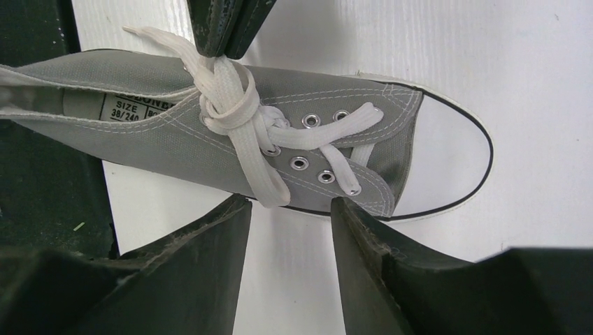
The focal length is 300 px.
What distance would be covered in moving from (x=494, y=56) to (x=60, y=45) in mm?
277

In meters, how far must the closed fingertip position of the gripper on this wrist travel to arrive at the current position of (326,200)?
0.03

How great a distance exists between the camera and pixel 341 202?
0.13 meters

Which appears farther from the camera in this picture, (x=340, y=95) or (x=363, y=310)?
(x=340, y=95)

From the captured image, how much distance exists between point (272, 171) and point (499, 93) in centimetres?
16.3

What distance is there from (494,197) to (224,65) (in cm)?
19.8

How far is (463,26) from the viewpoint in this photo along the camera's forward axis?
0.19 m

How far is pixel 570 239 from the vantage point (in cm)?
21.3

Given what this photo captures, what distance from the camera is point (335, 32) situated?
18.9cm

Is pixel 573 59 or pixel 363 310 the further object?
pixel 573 59

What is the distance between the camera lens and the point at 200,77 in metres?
0.12

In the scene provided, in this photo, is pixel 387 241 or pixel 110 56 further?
pixel 110 56

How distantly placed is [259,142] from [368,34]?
10.9cm

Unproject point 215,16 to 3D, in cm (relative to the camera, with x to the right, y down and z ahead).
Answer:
(-2.5, -4.9, 9.7)

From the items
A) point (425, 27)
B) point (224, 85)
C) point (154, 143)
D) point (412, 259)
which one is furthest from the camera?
point (425, 27)

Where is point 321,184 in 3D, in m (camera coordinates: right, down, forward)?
(0.014, 0.010, 0.160)

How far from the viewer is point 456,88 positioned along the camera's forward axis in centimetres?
19.6

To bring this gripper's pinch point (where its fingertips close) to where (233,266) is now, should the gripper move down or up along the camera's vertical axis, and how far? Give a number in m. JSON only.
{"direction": "down", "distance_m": 0.022}

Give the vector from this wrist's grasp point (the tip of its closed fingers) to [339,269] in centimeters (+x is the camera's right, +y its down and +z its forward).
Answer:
(2.2, 2.6, -2.0)

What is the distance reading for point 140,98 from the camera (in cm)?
14.2

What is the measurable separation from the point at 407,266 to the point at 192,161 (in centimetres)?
11.8

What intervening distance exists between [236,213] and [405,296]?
0.271 ft

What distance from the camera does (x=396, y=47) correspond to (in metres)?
0.19

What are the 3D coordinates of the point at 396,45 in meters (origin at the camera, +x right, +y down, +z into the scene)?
(0.065, -0.077, 0.191)

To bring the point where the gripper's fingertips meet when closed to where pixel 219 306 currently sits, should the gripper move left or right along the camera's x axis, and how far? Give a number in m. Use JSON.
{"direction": "left", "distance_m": 0.022}

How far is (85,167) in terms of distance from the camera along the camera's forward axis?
19.9 cm

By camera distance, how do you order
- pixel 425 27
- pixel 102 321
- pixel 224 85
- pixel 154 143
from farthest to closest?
pixel 425 27
pixel 154 143
pixel 224 85
pixel 102 321
